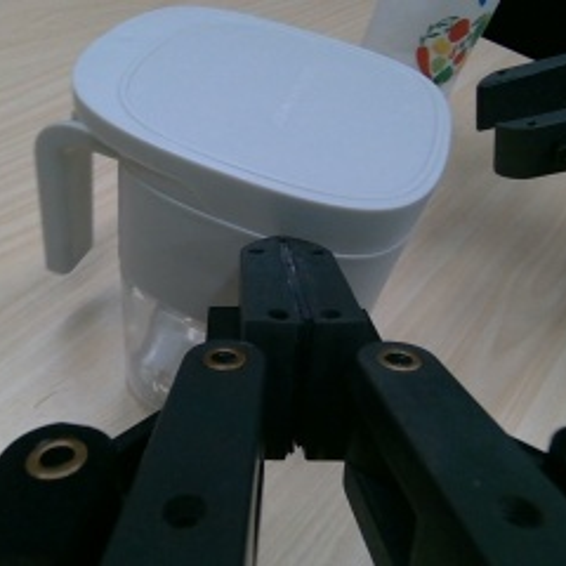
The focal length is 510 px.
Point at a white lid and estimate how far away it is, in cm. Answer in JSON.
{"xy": [255, 142], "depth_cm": 11.6}
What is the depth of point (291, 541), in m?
0.17
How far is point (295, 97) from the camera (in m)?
0.13
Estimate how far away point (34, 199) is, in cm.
25.1
